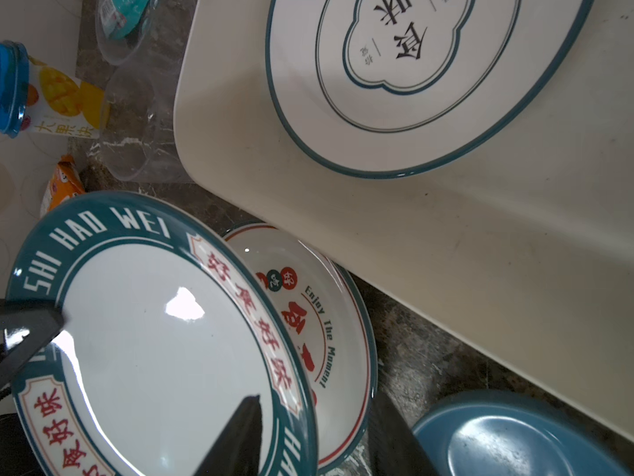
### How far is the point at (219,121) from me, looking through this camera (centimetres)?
25.0

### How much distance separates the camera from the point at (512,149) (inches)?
6.8

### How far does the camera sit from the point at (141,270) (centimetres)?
16.0

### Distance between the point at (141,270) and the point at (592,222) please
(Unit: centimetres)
24.1

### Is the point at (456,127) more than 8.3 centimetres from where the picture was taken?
yes

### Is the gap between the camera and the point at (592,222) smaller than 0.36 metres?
yes

